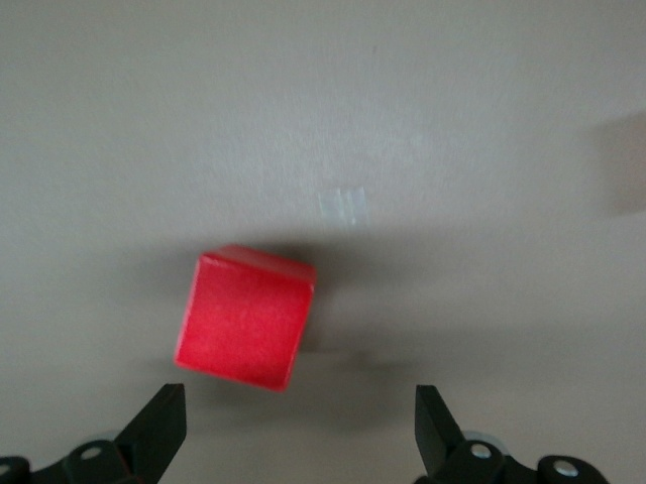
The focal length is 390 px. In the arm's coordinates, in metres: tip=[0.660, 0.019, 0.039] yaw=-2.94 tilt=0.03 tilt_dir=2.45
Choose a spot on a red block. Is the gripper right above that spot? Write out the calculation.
Red block: pixel (244, 318)
Going straight down, the gripper lands at: (305, 351)
Error right in the image ≈ -0.023 m
Error up in the image ≈ 0.033 m
Image right, in the arm's axes = (cos(yaw), sin(yaw)) = (cos(-2.94), sin(-2.94)) = (-0.980, -0.200)
Image up, in the arm's axes = (-sin(yaw), cos(yaw)) = (0.200, -0.980)
Move = error right · image right + error up · image up = -0.023 · (-0.980, -0.200) + 0.033 · (0.200, -0.980) = (0.029, -0.028) m
Target = tip + move = (0.660, 0.019) + (0.029, -0.028) = (0.689, -0.009) m
Distance to move = √(0.029² + (-0.028)²) = 0.040 m
Lined up (within 0.02 m)? 0.040 ≥ 0.02, so no
